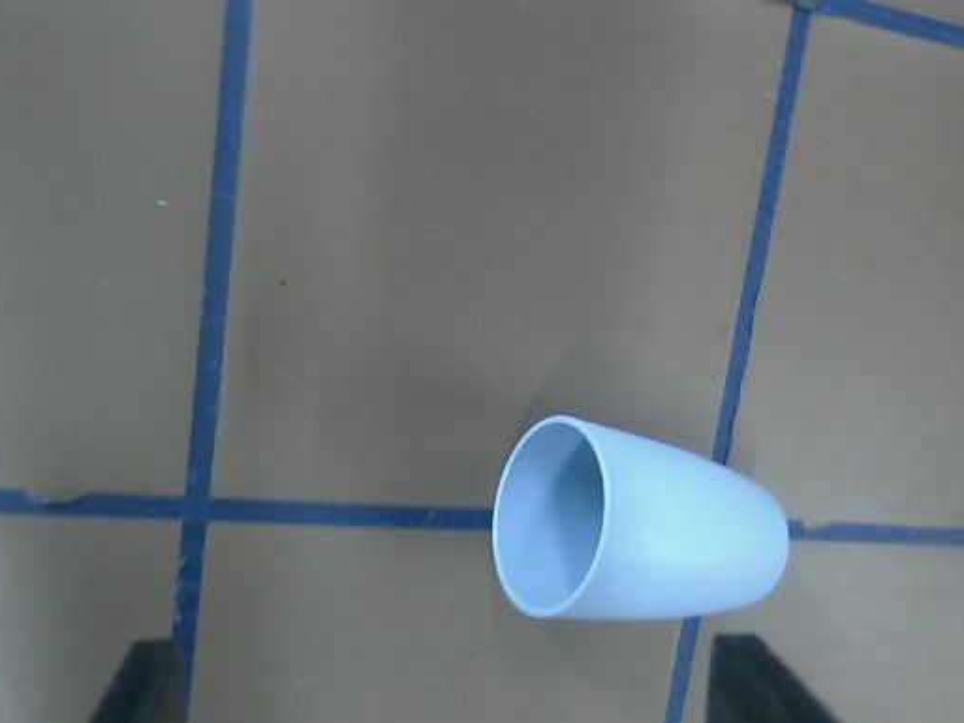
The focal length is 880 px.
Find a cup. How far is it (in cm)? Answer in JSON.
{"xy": [617, 524], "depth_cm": 31.8}
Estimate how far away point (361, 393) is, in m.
0.363
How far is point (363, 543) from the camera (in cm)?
37.5
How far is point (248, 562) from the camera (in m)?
0.362
